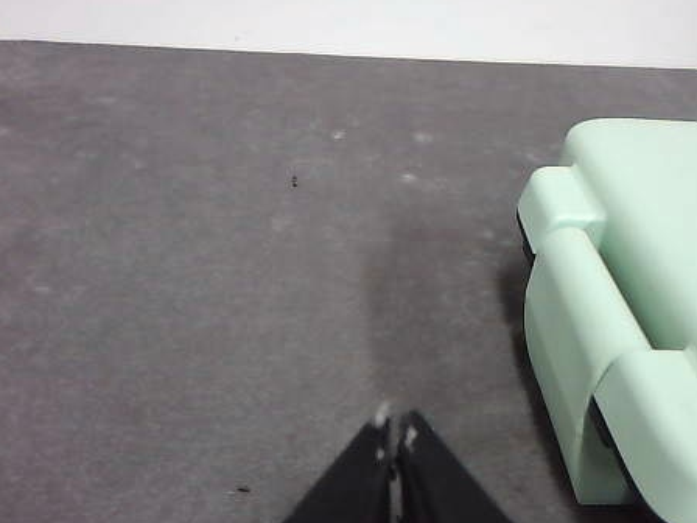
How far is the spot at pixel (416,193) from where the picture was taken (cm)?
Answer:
Maybe 44.9 centimeters.
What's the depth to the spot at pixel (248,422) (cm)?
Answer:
Approximately 28.0 centimeters.
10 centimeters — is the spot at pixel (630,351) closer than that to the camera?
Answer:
no
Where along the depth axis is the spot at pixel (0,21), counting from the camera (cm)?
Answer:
Looks like 65.8 centimeters.
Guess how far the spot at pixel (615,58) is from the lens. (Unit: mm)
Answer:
Depth: 695 millimeters.
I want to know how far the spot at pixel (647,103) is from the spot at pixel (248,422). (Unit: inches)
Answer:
Around 19.4 inches.
